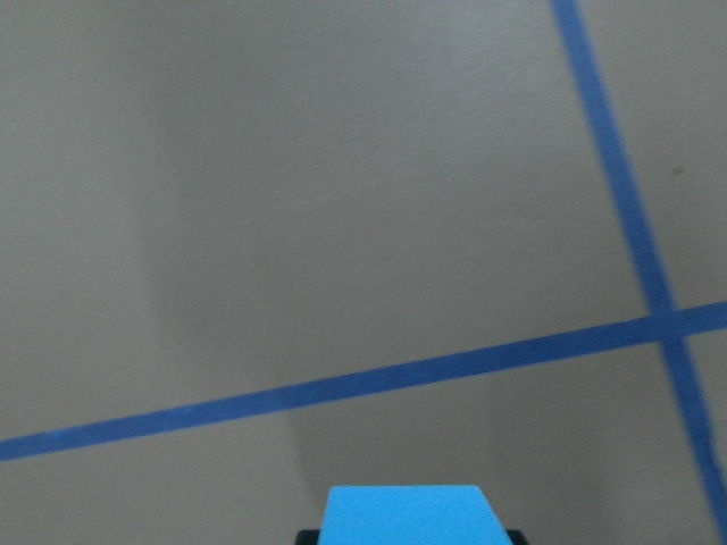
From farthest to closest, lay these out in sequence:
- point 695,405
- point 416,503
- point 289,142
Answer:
1. point 289,142
2. point 695,405
3. point 416,503

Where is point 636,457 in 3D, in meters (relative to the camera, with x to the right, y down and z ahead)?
(0.105, 0.072, 0.201)

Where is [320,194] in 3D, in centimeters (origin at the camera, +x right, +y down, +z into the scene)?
(-1.9, -3.3, 22.8)

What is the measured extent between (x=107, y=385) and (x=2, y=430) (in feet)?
0.200

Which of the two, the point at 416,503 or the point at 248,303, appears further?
the point at 248,303

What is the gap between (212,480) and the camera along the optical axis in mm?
230

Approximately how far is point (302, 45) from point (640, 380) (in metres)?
0.198

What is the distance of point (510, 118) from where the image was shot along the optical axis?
0.215 meters

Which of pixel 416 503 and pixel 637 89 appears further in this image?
pixel 637 89

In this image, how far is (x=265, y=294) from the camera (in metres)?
0.230

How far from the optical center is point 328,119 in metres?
0.229

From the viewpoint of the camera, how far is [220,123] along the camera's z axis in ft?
0.778

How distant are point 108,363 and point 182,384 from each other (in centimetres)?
3.8

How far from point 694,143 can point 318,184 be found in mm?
151

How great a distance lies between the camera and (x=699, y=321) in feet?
0.654

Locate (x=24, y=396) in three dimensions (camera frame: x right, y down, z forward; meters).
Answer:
(-0.161, 0.060, 0.248)

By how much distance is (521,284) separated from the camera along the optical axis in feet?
0.694

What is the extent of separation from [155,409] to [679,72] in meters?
0.261

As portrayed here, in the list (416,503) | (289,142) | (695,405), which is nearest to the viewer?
(416,503)

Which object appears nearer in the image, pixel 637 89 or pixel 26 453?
pixel 637 89

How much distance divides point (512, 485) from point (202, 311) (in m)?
0.150

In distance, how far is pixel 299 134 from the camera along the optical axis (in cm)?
23.1

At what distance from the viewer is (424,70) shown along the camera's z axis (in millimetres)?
222
